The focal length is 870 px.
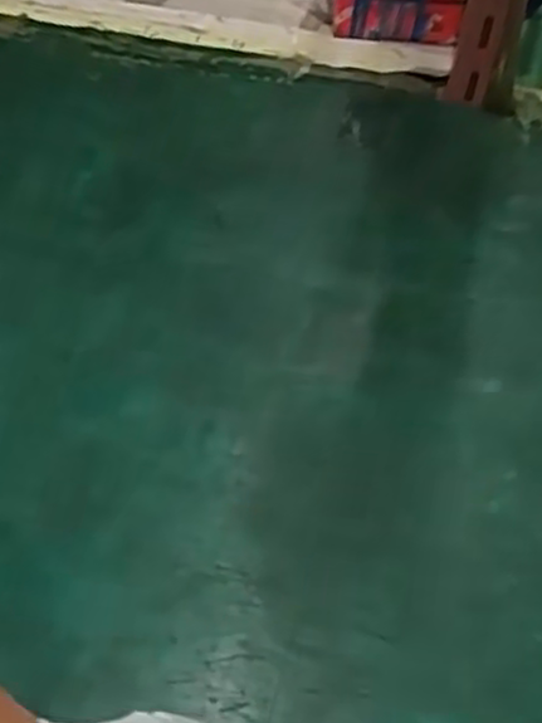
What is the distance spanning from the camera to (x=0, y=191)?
2.226 ft

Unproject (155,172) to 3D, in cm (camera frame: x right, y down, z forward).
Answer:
(-9.3, -15.0, 69.2)

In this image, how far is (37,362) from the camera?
57.7cm

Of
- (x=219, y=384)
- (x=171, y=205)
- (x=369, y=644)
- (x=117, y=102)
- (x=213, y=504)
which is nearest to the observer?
(x=369, y=644)

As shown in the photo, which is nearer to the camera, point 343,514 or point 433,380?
point 343,514

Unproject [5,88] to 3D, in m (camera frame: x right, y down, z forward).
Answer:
(-0.236, -0.243, 0.764)

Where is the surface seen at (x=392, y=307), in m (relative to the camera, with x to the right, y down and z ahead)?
(0.085, -0.038, 0.621)

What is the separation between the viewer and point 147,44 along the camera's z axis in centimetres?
80.4

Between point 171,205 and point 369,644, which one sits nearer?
point 369,644

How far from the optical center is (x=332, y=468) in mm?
538

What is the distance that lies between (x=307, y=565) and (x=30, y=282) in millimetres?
287

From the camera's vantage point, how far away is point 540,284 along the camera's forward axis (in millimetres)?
632

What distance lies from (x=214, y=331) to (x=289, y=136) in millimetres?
213

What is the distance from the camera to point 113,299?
0.603 metres

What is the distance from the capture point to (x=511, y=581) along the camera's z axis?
493mm

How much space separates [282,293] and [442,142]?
206 millimetres

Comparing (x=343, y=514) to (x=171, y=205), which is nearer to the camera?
(x=343, y=514)

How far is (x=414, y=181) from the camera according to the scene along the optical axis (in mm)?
691

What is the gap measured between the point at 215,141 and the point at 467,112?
0.675ft

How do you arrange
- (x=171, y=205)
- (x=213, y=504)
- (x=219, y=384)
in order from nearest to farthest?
(x=213, y=504)
(x=219, y=384)
(x=171, y=205)

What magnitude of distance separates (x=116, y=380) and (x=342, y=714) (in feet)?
0.818

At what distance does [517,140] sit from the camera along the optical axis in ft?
2.346

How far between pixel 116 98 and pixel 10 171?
0.425 feet
